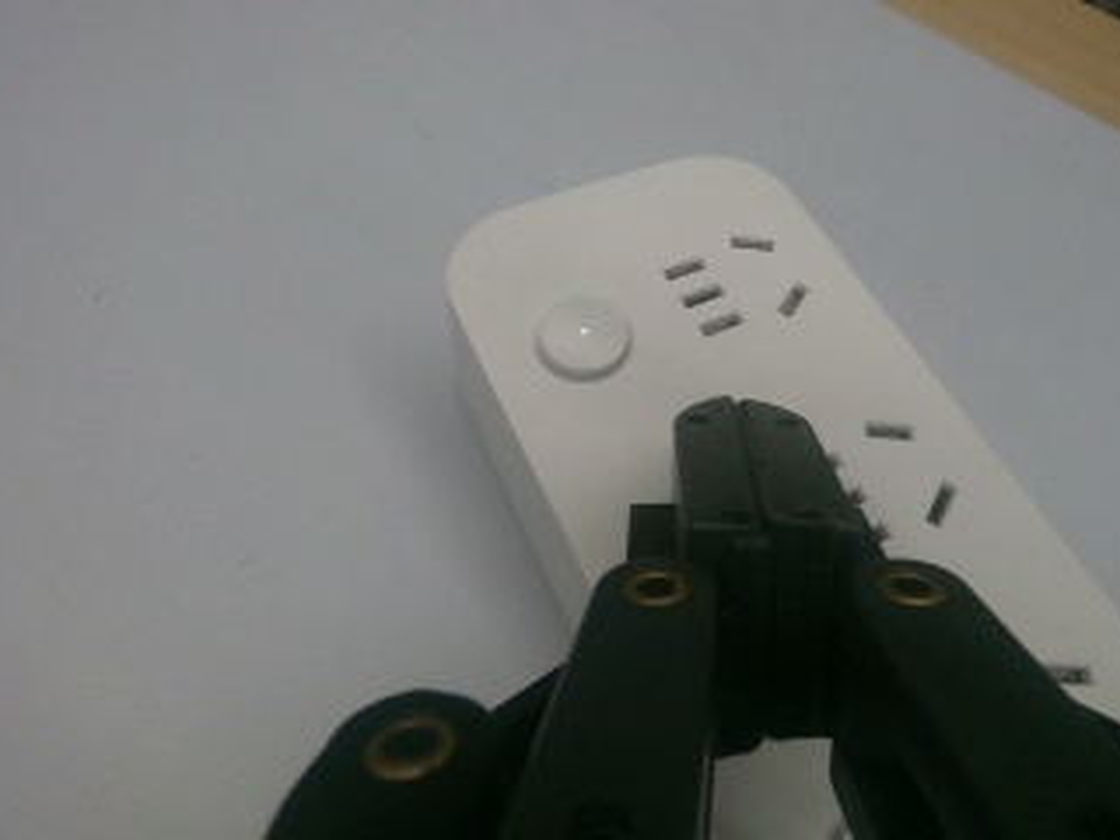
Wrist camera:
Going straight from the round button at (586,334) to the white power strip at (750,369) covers 0.03 m.
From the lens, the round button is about 0.12 m away.
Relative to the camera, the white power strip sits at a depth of 0.12 m.
